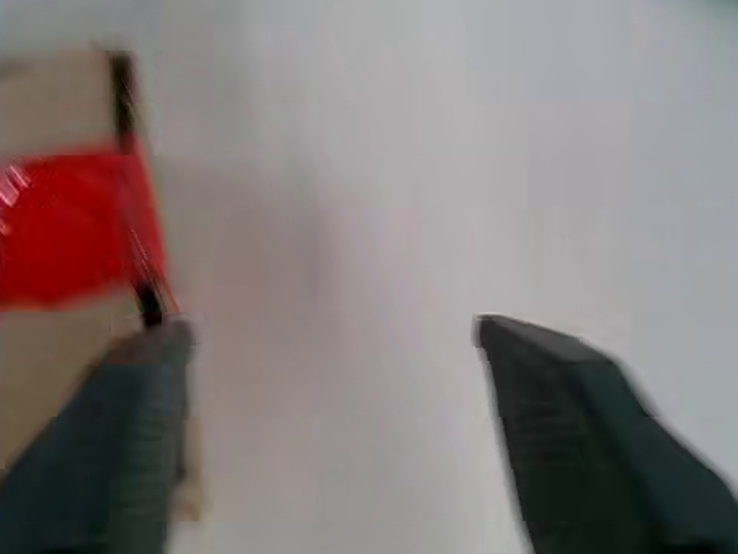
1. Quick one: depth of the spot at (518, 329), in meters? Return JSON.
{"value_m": 0.094}
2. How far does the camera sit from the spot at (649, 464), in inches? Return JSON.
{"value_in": 2.6}
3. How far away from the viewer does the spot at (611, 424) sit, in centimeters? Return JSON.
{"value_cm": 6.9}
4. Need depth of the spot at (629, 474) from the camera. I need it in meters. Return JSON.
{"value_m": 0.064}
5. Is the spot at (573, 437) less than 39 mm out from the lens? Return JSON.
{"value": false}
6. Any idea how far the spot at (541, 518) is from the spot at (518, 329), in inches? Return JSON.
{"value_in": 1.0}
